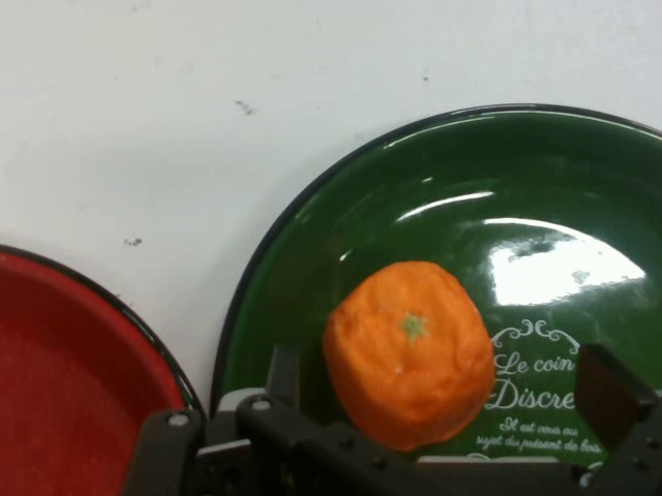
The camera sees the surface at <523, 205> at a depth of 259 millimeters.
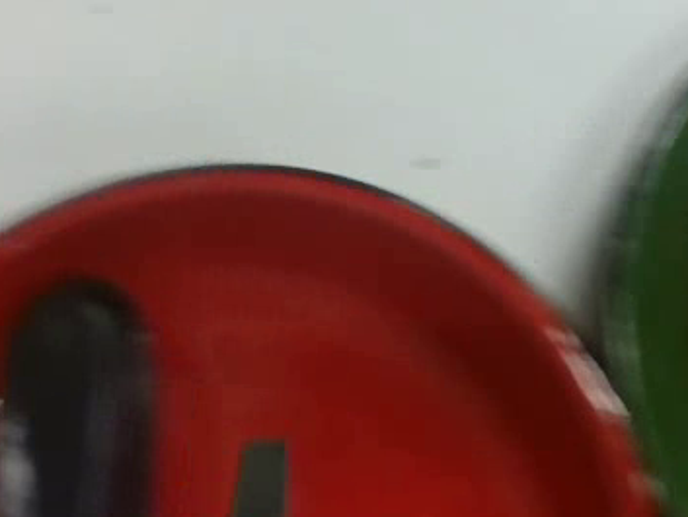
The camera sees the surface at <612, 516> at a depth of 295 millimeters.
